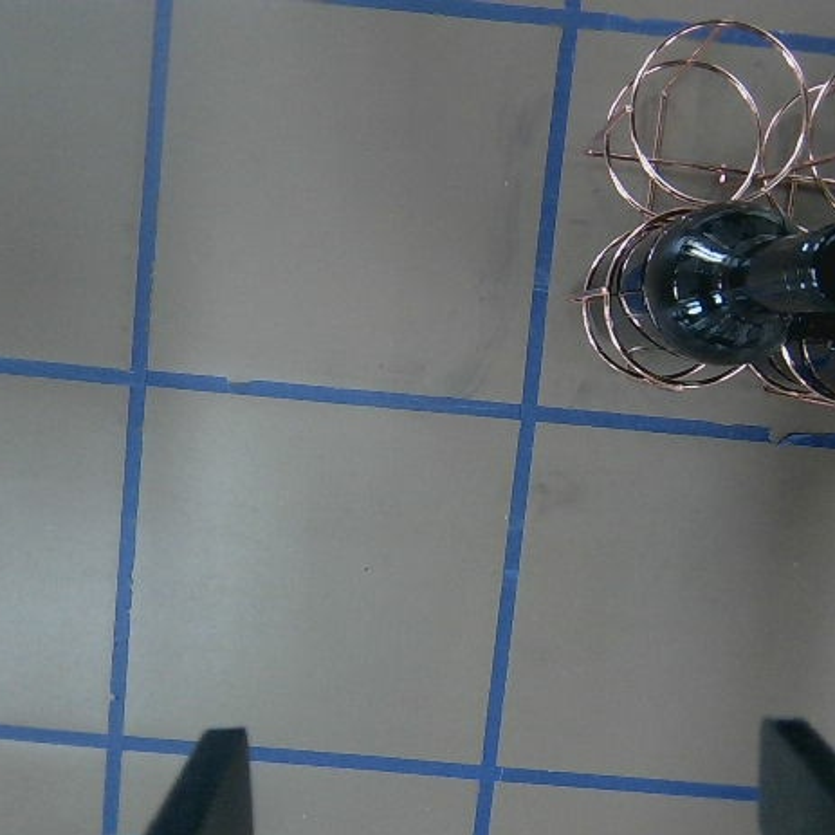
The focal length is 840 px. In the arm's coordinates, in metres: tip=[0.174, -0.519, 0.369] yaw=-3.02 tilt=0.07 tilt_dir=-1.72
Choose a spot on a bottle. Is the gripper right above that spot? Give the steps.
Bottle: at (742, 291)
Going straight down, the gripper lands at: (447, 497)
Error right in the picture ≈ 0.110 m
Error up in the picture ≈ 0.102 m
Picture right, in the arm's axes = (cos(yaw), sin(yaw)) = (cos(-3.02), sin(-3.02)) = (-0.993, -0.121)
Picture up, in the arm's axes = (-sin(yaw), cos(yaw)) = (0.121, -0.993)
Move = error right · picture right + error up · picture up = 0.110 · (-0.993, -0.121) + 0.102 · (0.121, -0.993) = (-0.097, -0.115) m
Target = tip + move = (0.174, -0.519) + (-0.097, -0.115) = (0.077, -0.634) m
Distance to move = √((-0.097)² + (-0.115)²) = 0.150 m
Lined up (within 0.02 m)? 0.150 ≥ 0.02, so no
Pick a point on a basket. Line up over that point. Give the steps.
Basket: at (756, 159)
Going straight down, the gripper lands at: (447, 497)
Error right in the picture ≈ 0.175 m
Error up in the picture ≈ 0.192 m
Picture right, in the arm's axes = (cos(yaw), sin(yaw)) = (cos(-3.02), sin(-3.02)) = (-0.993, -0.121)
Picture up, in the arm's axes = (-sin(yaw), cos(yaw)) = (0.121, -0.993)
Move = error right · picture right + error up · picture up = 0.175 · (-0.993, -0.121) + 0.192 · (0.121, -0.993) = (-0.151, -0.212) m
Target = tip + move = (0.174, -0.519) + (-0.151, -0.212) = (0.023, -0.731) m
Distance to move = √((-0.151)² + (-0.212)²) = 0.260 m
Already lined up (within 0.02 m)? 0.260 ≥ 0.02, so no
